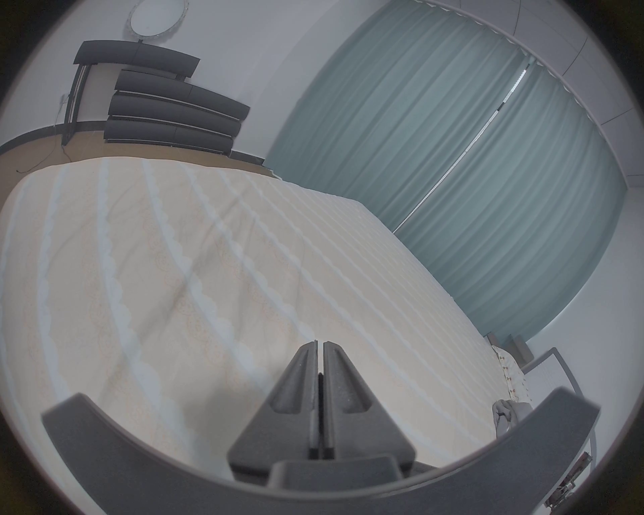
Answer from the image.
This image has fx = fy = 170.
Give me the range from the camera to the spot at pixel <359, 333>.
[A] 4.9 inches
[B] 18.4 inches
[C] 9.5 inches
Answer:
C
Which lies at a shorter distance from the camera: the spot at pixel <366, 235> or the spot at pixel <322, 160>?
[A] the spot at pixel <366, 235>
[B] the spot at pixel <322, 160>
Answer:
A
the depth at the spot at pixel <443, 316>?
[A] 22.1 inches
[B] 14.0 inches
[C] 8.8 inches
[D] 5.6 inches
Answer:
A
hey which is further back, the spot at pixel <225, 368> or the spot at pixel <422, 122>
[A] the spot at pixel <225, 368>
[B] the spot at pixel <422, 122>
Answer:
B
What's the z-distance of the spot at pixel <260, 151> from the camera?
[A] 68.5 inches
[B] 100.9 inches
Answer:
A
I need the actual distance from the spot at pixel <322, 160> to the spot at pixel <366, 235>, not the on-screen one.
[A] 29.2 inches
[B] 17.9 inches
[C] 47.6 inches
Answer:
C
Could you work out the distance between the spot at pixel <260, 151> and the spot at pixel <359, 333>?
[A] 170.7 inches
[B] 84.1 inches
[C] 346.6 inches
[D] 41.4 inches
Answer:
B
